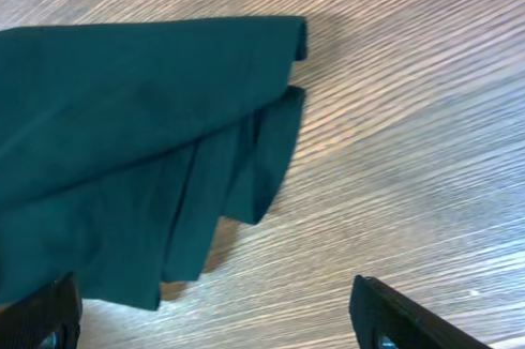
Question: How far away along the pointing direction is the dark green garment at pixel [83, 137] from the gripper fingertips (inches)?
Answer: about 4.6 in

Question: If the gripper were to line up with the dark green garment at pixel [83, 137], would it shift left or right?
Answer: left

